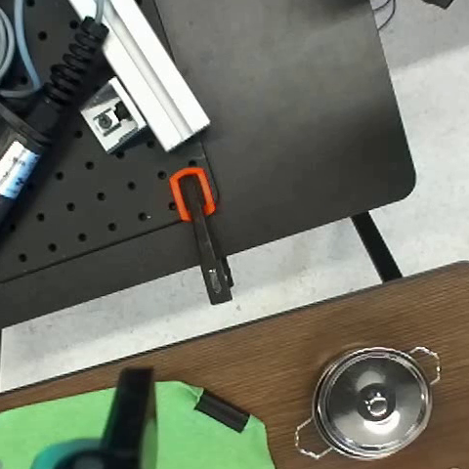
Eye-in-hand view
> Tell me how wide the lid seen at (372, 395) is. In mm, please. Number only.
102
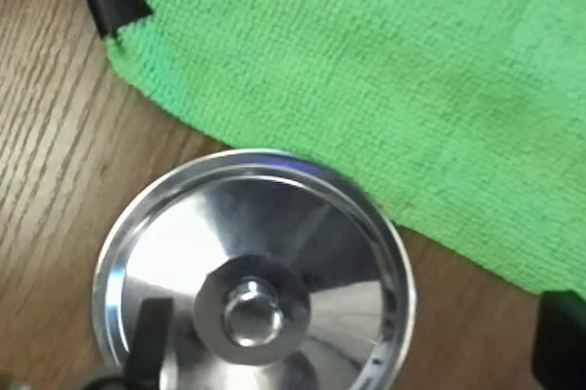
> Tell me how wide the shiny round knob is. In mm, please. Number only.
18
